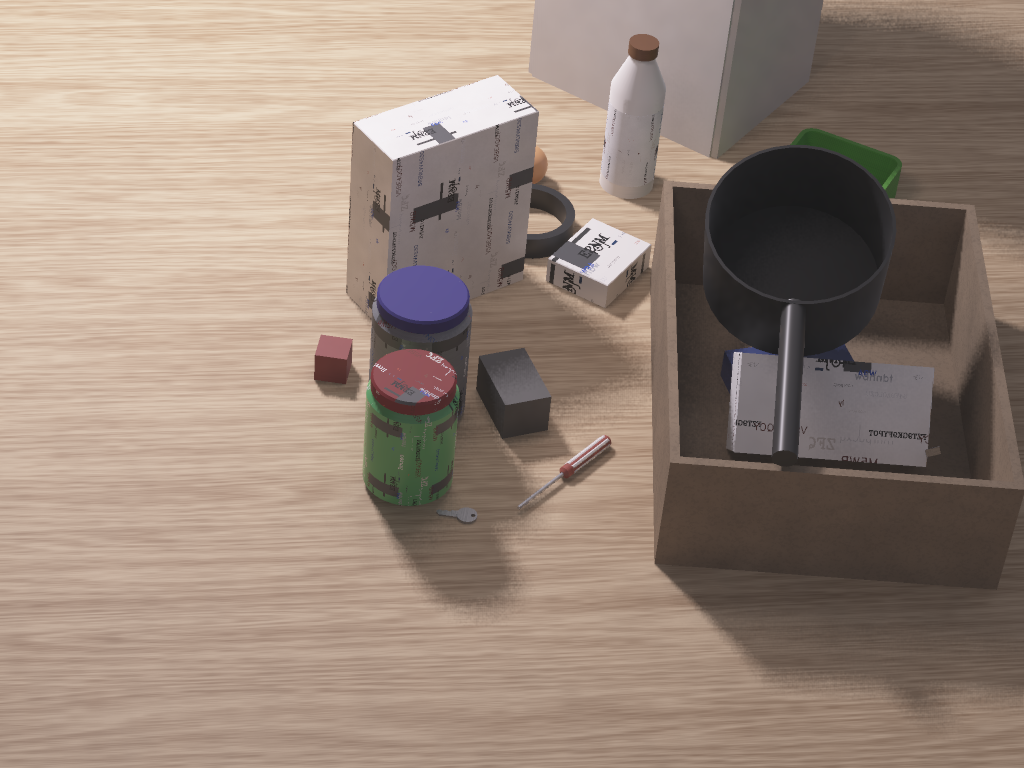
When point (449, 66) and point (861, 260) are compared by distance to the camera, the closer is point (861, 260).
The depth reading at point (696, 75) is 2.60 metres.
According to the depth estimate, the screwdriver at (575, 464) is 2.25 metres from the camera.
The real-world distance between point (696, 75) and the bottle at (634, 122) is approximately 0.12 metres.
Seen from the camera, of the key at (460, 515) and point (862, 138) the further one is point (862, 138).
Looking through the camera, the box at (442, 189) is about 2.32 metres away.
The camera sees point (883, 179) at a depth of 2.62 metres.
